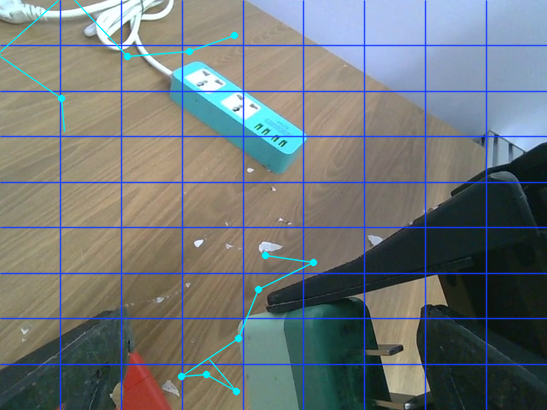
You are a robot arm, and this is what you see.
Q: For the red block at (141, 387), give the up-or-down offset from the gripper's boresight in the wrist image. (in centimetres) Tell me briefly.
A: Approximately 7.6 cm down.
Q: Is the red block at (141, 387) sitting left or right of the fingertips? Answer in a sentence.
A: I'd say left.
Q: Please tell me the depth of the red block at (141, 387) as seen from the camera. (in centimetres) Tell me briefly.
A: Close to 16.1 cm.
